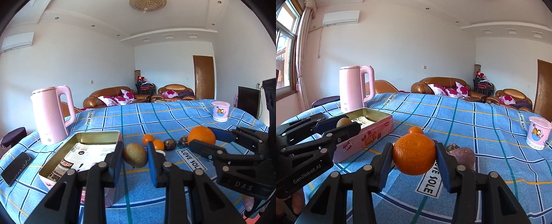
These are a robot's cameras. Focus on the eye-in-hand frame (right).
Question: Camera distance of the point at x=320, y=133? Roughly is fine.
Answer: Approx. 12 centimetres

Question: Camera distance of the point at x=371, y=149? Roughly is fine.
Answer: Approx. 24 centimetres

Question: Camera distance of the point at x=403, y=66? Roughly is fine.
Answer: Approx. 254 centimetres

